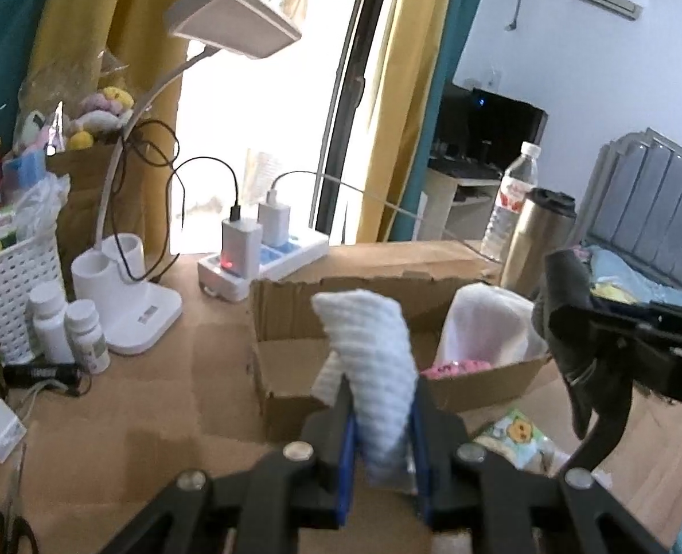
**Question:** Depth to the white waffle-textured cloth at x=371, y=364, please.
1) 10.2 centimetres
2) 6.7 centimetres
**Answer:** 1

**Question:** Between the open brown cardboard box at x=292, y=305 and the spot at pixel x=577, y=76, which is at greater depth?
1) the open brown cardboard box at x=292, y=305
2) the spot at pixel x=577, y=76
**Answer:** 2

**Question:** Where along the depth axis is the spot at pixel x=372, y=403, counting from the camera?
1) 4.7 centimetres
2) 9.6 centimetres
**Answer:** 2

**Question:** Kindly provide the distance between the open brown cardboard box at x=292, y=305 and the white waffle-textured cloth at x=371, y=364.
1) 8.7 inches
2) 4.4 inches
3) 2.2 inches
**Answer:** 1

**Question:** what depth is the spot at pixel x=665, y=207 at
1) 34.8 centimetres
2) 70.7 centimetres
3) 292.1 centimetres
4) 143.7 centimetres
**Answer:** 4

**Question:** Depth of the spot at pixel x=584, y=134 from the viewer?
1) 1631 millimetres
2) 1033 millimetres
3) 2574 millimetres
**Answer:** 1

